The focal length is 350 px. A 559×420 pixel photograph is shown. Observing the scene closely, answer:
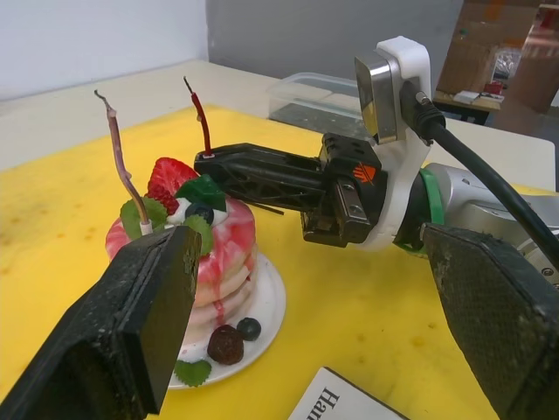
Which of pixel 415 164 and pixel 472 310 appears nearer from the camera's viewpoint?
pixel 472 310

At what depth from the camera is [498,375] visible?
6.8 cm

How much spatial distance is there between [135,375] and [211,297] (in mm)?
119

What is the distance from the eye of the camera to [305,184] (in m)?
0.196

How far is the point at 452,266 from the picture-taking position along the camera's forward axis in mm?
85

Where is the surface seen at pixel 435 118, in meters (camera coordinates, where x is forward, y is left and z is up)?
(0.133, -0.061, 0.037)

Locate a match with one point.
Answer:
(266, 209)

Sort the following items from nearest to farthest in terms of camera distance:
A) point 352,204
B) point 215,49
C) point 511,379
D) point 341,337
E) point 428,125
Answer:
point 511,379 → point 428,125 → point 352,204 → point 341,337 → point 215,49

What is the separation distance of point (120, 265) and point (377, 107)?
133mm

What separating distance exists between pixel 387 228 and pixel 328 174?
4.6cm

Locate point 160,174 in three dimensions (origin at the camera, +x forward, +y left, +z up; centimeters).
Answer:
(20.5, 7.1, 2.3)

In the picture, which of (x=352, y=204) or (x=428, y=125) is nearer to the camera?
(x=428, y=125)

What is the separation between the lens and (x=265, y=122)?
1.712 feet

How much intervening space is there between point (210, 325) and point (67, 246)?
0.158 m

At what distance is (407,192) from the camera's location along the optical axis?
0.614 feet

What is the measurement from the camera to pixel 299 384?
0.637 ft

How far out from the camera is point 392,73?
152 millimetres

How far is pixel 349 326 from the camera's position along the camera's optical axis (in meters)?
0.230
